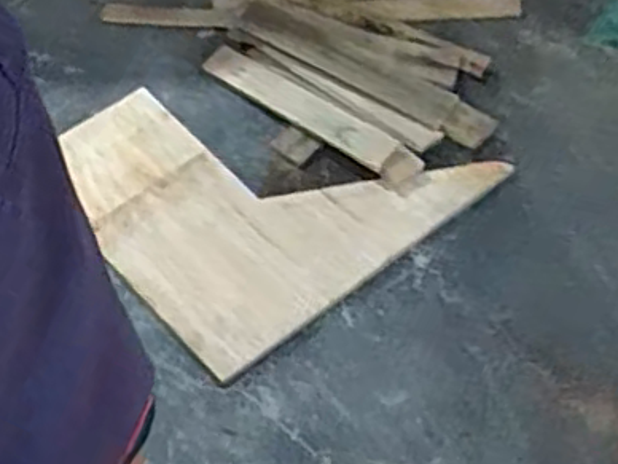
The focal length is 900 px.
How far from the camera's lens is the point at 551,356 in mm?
1422

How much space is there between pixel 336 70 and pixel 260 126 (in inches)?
6.65

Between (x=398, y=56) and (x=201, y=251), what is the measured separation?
51.1 cm

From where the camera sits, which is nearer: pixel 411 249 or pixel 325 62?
pixel 411 249

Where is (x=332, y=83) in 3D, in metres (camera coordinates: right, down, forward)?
(0.039, -0.268, 1.654)

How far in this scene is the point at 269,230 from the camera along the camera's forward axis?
1512mm

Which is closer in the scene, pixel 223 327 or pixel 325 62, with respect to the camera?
pixel 223 327

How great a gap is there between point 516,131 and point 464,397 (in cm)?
48.5

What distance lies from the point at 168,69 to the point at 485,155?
2.037 feet

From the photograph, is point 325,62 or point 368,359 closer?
point 368,359

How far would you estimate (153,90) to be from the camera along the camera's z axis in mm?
1708

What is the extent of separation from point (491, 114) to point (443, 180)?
6.37 inches

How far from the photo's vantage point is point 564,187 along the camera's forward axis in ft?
5.145

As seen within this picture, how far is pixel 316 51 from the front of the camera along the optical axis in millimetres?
1678

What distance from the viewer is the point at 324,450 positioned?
132.5 cm

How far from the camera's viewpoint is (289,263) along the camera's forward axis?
1482 millimetres

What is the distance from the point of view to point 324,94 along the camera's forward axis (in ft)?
5.374

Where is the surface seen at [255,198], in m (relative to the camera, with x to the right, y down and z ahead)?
(-0.093, -0.058, 1.554)

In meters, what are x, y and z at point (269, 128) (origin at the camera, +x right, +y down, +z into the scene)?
(-0.073, -0.188, 1.642)

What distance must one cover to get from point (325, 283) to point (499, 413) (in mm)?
330

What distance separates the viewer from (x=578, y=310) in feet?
4.832
